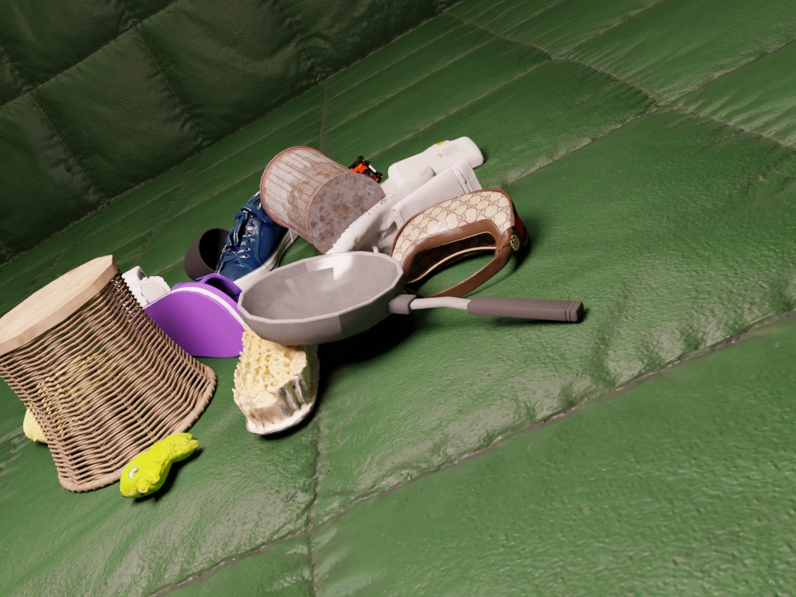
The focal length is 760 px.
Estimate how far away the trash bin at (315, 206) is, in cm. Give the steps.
Opposite edges: (268, 162), (354, 221)
True size across the line of sight ≈ 15.3 cm
Size in the image = sqrt((354 - 268)^2 + (221 - 162)^2) = 104 px
Depth = focal length * true size / size in the image = 760 * 15.3 / 104 = 111.8 cm
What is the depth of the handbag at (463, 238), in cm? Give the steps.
Opposite edges: (405, 285), (524, 224)
True size across the line of sight ≈ 14.8 cm
Size in the image = sqrt((524 - 405)^2 + (285 - 224)^2) = 134 px
Depth = focal length * true size / size in the image = 760 * 14.8 / 134 = 83.9 cm
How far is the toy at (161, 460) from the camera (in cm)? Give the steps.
Opposite edges: (124, 496), (188, 432)
True size across the line of sight ≈ 9.5 cm
Size in the image = sqrt((188 - 124)^2 + (496 - 432)^2) = 91 px
Depth = focal length * true size / size in the image = 760 * 9.5 / 91 = 79.3 cm
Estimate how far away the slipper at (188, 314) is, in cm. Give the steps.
Opposite edges: (145, 312), (238, 312)
True size across the line of sight ≈ 12.9 cm
Size in the image = 238 - 145 = 93 px
Depth = focal length * true size / size in the image = 760 * 12.9 / 93 = 105.4 cm
